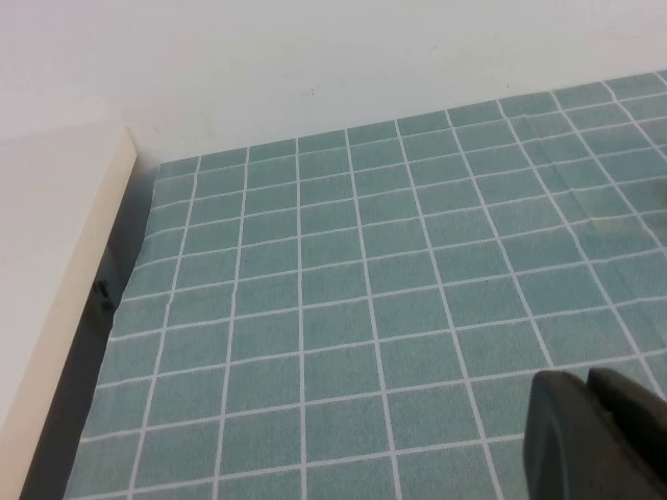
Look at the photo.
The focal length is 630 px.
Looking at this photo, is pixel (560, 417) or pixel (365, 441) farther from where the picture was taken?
pixel (365, 441)

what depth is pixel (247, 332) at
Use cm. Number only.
42.7

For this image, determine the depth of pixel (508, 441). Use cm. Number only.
33.2

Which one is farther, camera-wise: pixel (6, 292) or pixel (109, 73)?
pixel (109, 73)

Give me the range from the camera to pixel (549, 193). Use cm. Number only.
48.9

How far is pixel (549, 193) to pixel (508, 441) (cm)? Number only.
22.7

